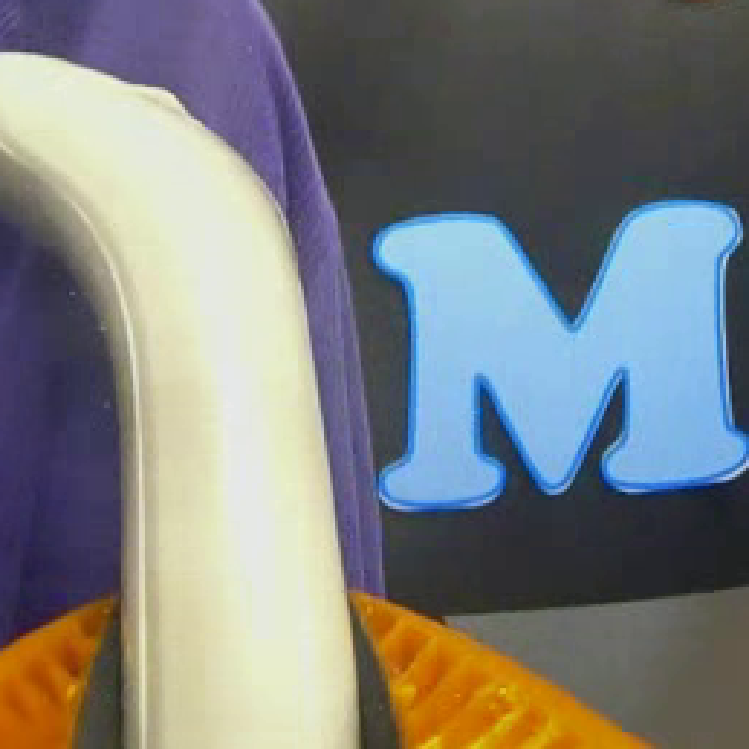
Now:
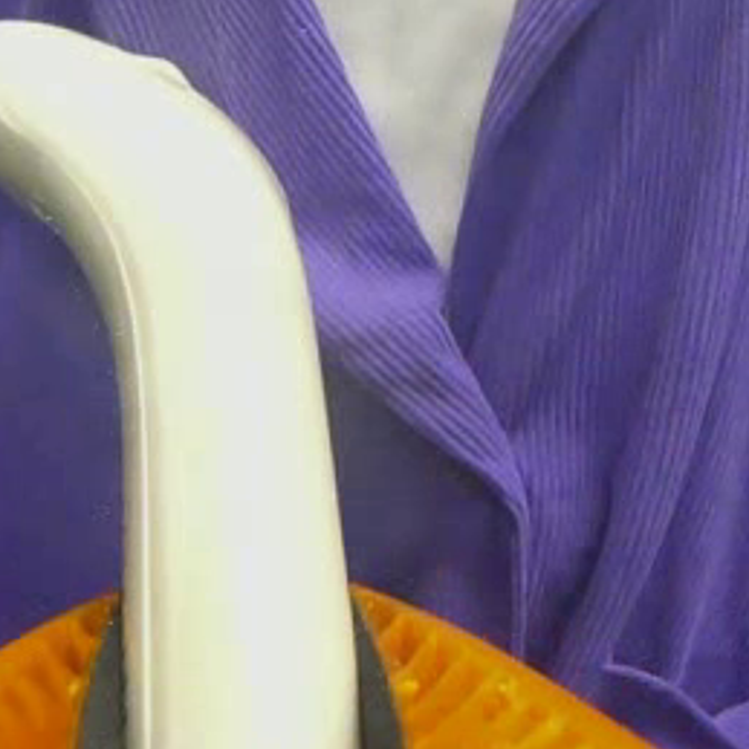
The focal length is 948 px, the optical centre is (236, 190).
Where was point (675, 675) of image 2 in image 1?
out of view
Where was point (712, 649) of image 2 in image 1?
out of view
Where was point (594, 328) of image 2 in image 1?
out of view
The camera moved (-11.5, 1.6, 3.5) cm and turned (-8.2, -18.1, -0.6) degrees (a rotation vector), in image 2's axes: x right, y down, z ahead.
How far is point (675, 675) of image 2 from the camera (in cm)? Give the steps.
Match in image 1: out of view, so can't triangulate
Depth ~ 23.3 cm
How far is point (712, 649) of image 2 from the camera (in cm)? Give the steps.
Match in image 1: out of view, so can't triangulate
Depth ~ 24.5 cm
